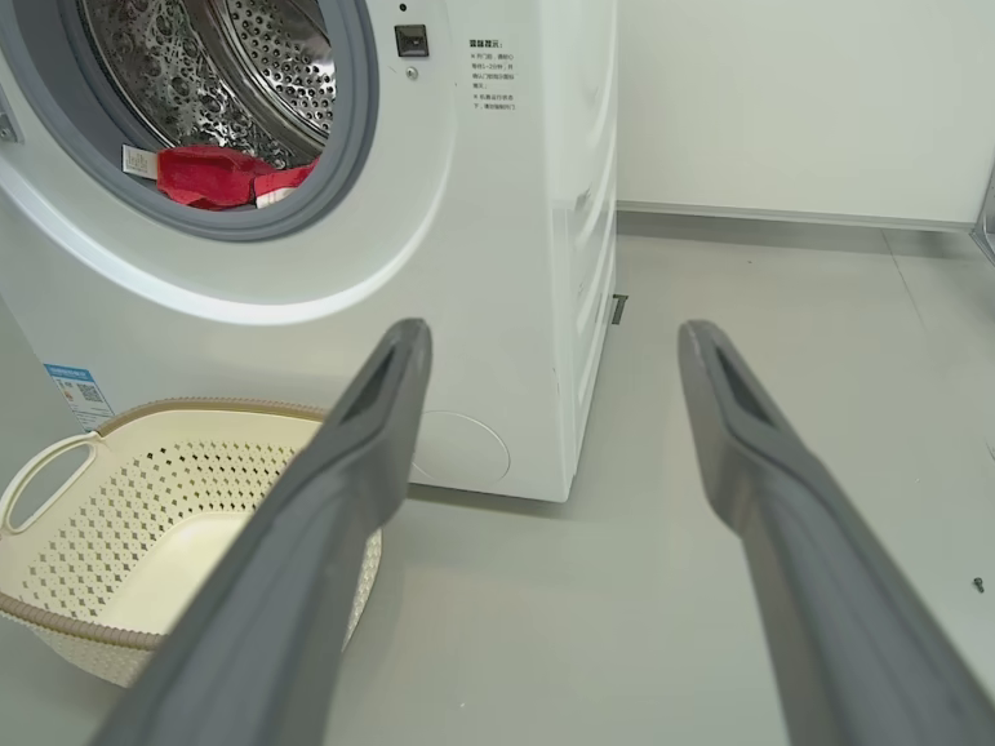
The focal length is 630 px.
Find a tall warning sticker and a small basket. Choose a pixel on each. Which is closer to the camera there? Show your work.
Tall warning sticker: pixel (492, 60), depth: about 41.7 cm
Small basket: pixel (90, 573), depth: about 58.5 cm
Comparison: 41.7 < 58.5
Closer: tall warning sticker
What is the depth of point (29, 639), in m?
0.582
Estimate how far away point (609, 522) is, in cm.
66.2
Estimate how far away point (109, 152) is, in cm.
56.8
